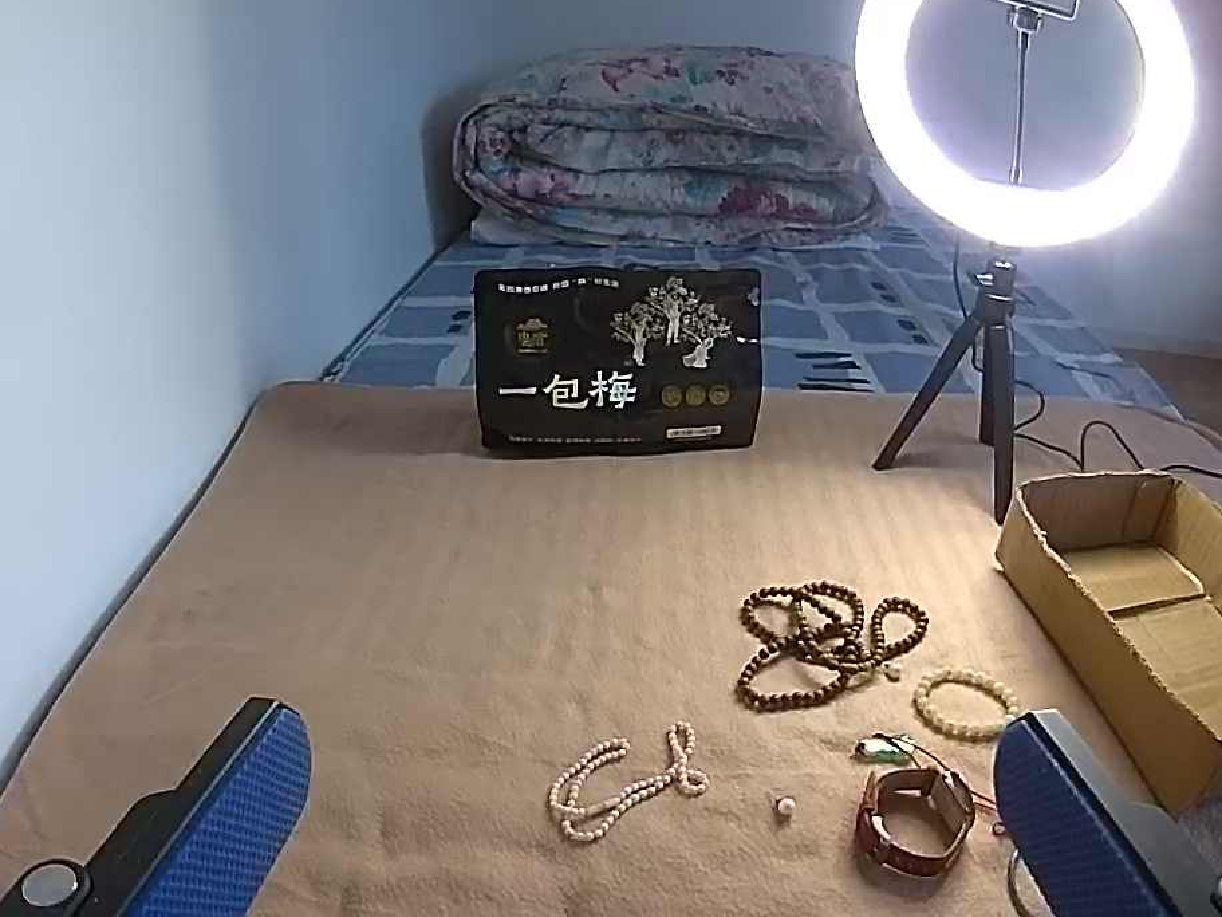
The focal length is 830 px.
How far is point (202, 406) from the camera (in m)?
0.637
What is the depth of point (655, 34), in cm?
149.6
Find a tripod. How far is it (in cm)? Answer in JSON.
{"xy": [988, 317], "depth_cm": 60.4}
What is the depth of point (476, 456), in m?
0.688
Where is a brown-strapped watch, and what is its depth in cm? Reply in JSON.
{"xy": [943, 788], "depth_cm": 37.7}
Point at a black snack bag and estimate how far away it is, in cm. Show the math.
Pixel: (592, 358)
Opposite edges: (476, 362), (760, 357)
Size in pixels = √((760 − 476)² + (362 − 357)²) = 284 px
Actual size ≈ 23.4 cm
Depth = focal length × actual size / size in pixels = 830 × 23.4 / 284 = 68.4 cm
